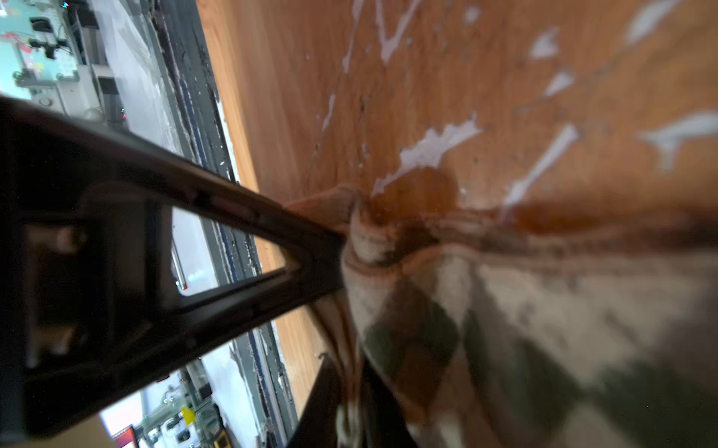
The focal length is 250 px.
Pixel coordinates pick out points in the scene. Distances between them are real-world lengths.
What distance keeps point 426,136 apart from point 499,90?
0.057 ft

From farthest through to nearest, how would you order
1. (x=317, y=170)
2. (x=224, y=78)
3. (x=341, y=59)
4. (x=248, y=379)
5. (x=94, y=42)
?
(x=94, y=42) > (x=248, y=379) > (x=224, y=78) > (x=317, y=170) > (x=341, y=59)

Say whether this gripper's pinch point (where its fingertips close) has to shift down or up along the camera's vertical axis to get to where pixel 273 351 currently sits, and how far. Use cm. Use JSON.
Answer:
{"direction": "down", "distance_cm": 5.0}

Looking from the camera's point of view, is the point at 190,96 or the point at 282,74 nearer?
the point at 282,74

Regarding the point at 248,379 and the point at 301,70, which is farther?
the point at 248,379

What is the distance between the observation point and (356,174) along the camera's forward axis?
3.26 inches

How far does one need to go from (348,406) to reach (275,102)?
0.356 ft

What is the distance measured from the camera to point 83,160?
5.0cm

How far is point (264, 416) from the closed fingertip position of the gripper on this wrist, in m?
0.221

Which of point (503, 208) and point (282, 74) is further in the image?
point (282, 74)

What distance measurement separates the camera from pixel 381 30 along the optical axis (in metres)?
0.064

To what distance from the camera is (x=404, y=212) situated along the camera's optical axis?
7.3 cm

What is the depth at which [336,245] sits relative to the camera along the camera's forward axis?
0.268 feet

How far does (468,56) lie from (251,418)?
400 mm

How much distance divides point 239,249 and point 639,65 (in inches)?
8.27

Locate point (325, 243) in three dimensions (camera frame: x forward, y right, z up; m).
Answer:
(0.080, -0.008, -0.008)

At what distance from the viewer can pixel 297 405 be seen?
17.7 cm

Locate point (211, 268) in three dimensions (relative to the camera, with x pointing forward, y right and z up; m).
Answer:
(0.267, -0.148, -0.052)

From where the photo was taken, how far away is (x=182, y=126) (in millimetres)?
211

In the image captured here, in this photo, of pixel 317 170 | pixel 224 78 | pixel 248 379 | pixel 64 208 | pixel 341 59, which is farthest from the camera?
pixel 248 379

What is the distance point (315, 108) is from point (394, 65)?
3.4cm

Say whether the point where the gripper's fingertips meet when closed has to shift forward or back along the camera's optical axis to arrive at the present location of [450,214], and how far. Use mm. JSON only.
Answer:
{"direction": "back", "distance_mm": 32}

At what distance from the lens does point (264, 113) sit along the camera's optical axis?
0.376ft

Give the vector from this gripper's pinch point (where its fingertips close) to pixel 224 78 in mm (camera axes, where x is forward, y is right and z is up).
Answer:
(41, -67, 120)

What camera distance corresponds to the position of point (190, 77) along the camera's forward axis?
0.178 meters

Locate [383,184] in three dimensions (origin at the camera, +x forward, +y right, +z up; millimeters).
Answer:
(76, 10, 9)

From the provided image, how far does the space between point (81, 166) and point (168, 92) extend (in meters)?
0.216
